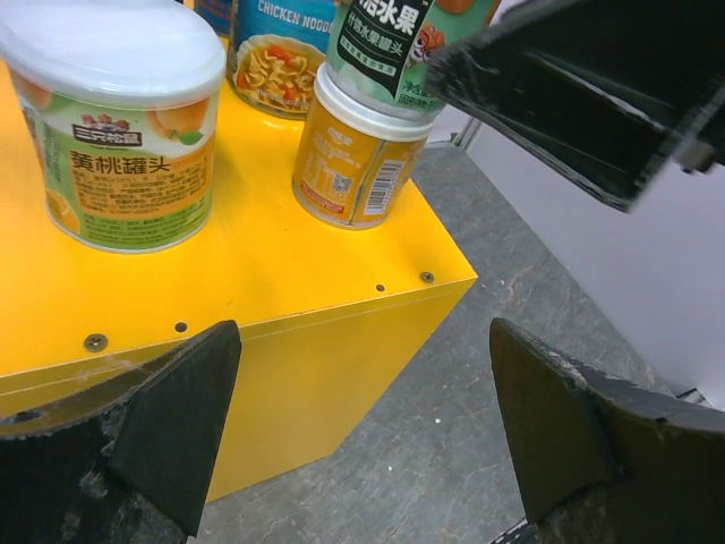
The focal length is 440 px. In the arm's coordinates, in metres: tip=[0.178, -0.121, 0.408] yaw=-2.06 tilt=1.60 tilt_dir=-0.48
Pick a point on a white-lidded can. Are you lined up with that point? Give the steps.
White-lidded can: at (117, 78)
Going straight down, the gripper lands at: (322, 398)
Gap right in the picture ≈ -0.095 m
Gap up in the picture ≈ 0.059 m
Picture right, in the arm's axes = (cos(yaw), sin(yaw)) = (cos(-2.06), sin(-2.06)) = (-0.470, -0.883)
Picture up, in the arm's axes = (-sin(yaw), cos(yaw)) = (0.883, -0.470)
Move = gap right · picture right + gap up · picture up = -0.095 · (-0.470, -0.883) + 0.059 · (0.883, -0.470) = (0.097, 0.056) m
Goal = tip + move = (0.178, -0.121) + (0.097, 0.056) = (0.275, -0.065) m
Distance to move = √(0.097² + 0.056²) = 0.112 m
Lined up (within 0.02 m)? 0.112 ≥ 0.02, so no
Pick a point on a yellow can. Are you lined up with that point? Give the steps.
Yellow can: at (358, 152)
Going straight down, the gripper lands at: (322, 398)
Gap right in the picture ≈ -0.001 m
Gap up in the picture ≈ 0.107 m
Picture right, in the arm's axes = (cos(yaw), sin(yaw)) = (cos(-2.06), sin(-2.06)) = (-0.470, -0.883)
Picture up, in the arm's axes = (-sin(yaw), cos(yaw)) = (0.883, -0.470)
Move = gap right · picture right + gap up · picture up = -0.001 · (-0.470, -0.883) + 0.107 · (0.883, -0.470) = (0.095, -0.049) m
Goal = tip + move = (0.178, -0.121) + (0.095, -0.049) = (0.273, -0.170) m
Distance to move = √(0.095² + (-0.049)²) = 0.107 m
Lined up (within 0.02 m)? 0.107 ≥ 0.02, so no
